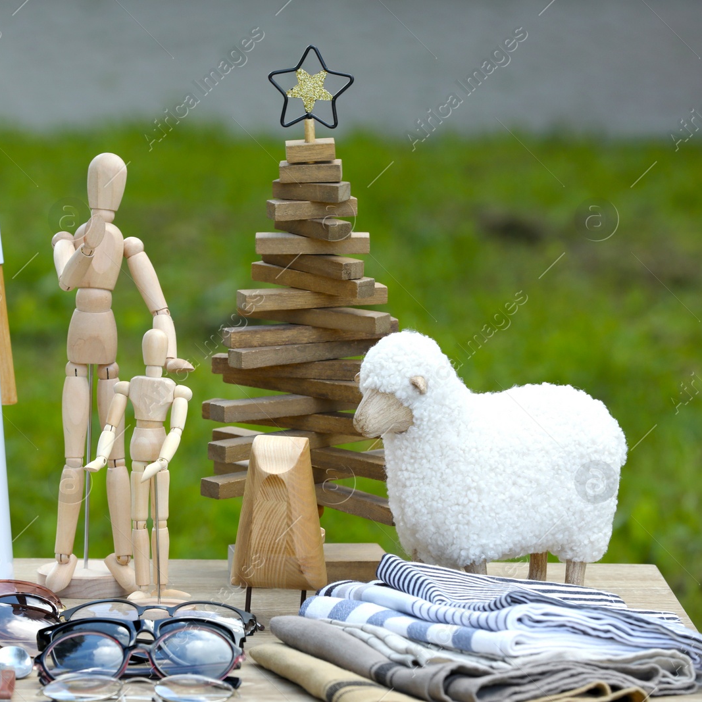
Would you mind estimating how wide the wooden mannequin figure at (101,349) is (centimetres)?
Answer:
8.8
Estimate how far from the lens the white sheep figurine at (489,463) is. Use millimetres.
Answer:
1037
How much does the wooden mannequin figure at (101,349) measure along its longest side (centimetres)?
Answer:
31.2
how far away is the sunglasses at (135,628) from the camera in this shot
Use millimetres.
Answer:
972
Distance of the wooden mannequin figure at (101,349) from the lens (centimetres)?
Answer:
108.3
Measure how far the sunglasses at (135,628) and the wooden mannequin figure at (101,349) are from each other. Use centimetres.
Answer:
21.2
